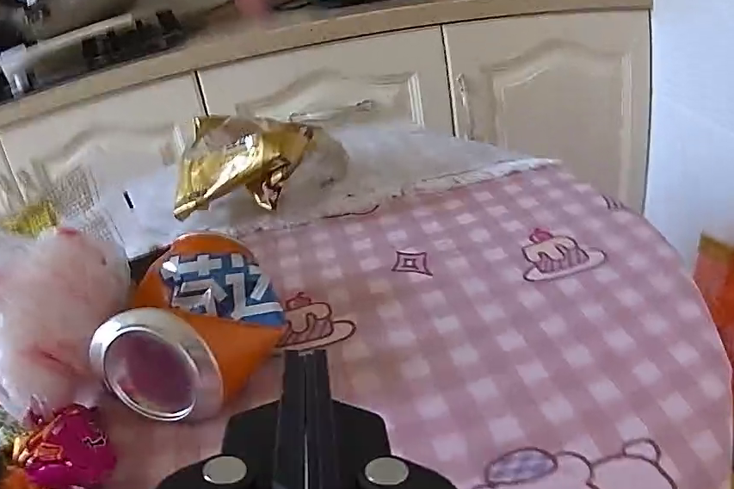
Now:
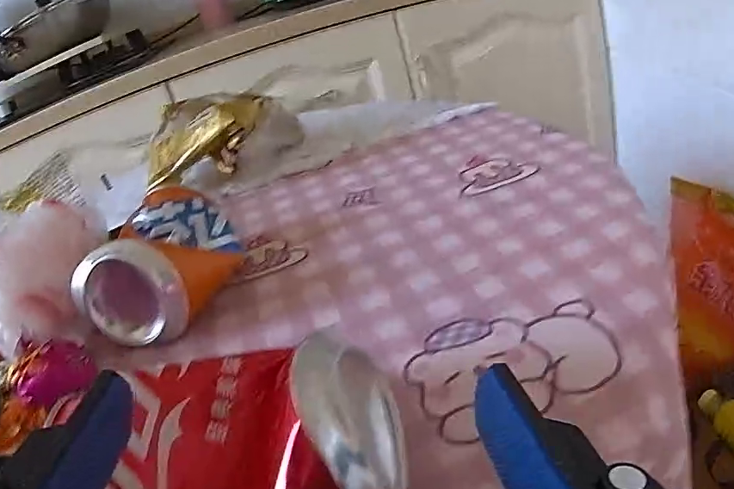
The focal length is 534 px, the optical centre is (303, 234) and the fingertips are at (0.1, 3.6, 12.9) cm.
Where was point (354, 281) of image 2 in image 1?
[406, 375]
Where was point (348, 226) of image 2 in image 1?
[400, 299]
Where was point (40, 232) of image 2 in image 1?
[53, 270]
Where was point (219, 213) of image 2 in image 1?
[259, 271]
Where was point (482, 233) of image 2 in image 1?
[547, 335]
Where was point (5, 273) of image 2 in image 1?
[12, 319]
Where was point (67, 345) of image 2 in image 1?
[81, 415]
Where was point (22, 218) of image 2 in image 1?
[34, 249]
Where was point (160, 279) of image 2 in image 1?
[192, 358]
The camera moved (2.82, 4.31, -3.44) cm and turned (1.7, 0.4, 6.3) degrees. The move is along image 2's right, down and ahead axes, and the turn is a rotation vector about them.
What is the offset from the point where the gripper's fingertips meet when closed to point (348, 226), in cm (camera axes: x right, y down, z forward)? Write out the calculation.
In image 1: (400, 299)
Lens distortion: small
Without the rotation = (400, 299) rotated by (-1.7, -0.4, -6.3) degrees = (404, 304)
Parallax in y = 304 − 226 = 78 px
Pixels from centre = 304 − 234 = 70 px
Depth = (focal length × move down − pixels from centre × move ahead) ÷ parallax = (534 × 4.31 − 70 × (-3.44)) ÷ 78 = (2301.54 − (-240.8)) ÷ 78 = 2542.34 ÷ 78 = 32.6 cm
Right of the camera = (x − centre x) × depth ÷ focal length = (348 − 303) × 32.6 ÷ 534 = 2.7 cm
Down from the camera = (y − centre y) × depth ÷ focal length = (226 − 234) × 32.6 ÷ 534 = -0.5 cm
Offset = (right, down, depth) − fingertips = (2.7, -0.5, 32.6) − (0.1, 3.6, 12.9) = (2.6, -4.1, 19.7) cm
Between the fingers? no
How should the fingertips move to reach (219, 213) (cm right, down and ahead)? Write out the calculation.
In image 1: (259, 271)
Lens distortion: small
Without the rotation = (259, 271) rotated by (-1.7, -0.4, -6.3) degrees = (260, 292)
Parallax in y = 292 − 213 = 79 px
Pixels from centre = 292 − 234 = 58 px
Depth = (focal length × move down − pixels from centre × move ahead) ÷ parallax = (534 × 4.31 − 58 × (-3.44)) ÷ 79 = (2301.54 − (-199.52)) ÷ 79 = 2501.06 ÷ 79 = 31.7 cm
Right of the camera = (x − centre x) × depth ÷ focal length = (219 − 303) × 31.7 ÷ 534 = -5.0 cm
Down from the camera = (y − centre y) × depth ÷ focal length = (213 − 234) × 31.7 ÷ 534 = -1.2 cm
Offset = (right, down, depth) − fingertips = (-5.0, -1.2, 31.7) − (0.1, 3.6, 12.9) = (-5.1, -4.8, 18.8) cm
Between the fingers? no
